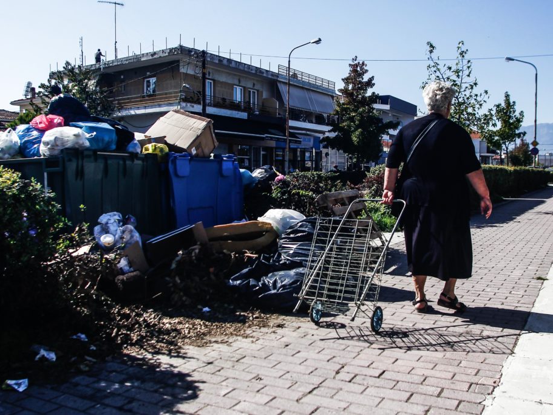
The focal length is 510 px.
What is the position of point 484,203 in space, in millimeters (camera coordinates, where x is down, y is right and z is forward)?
(-34, 1938, 4760)

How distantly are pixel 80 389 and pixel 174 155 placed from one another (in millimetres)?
4185

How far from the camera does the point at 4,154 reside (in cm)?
628

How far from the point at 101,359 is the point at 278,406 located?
145cm

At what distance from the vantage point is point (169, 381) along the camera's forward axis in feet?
11.0

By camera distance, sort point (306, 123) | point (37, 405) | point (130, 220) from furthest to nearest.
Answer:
point (306, 123) → point (130, 220) → point (37, 405)

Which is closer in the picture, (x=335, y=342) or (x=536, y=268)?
(x=335, y=342)

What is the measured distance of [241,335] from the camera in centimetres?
429

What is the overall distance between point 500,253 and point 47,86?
2206 centimetres

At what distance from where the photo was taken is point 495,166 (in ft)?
71.0

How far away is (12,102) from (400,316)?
148 ft

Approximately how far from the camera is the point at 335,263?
17.4 feet

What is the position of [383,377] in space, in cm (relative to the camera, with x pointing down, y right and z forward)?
(113, 72, 342)

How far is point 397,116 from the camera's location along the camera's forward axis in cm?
6353

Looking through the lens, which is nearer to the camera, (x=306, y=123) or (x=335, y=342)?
(x=335, y=342)

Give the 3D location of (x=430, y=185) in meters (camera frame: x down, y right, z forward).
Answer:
(-0.21, 1.41, 4.67)

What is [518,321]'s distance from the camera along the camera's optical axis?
4703 mm

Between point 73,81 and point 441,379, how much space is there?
27.6 metres

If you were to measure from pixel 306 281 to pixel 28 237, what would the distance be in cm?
245

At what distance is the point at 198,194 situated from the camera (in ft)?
24.2

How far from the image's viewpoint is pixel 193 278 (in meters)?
5.11

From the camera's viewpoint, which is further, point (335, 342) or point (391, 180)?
point (391, 180)

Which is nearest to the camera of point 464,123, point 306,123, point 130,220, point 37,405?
point 37,405
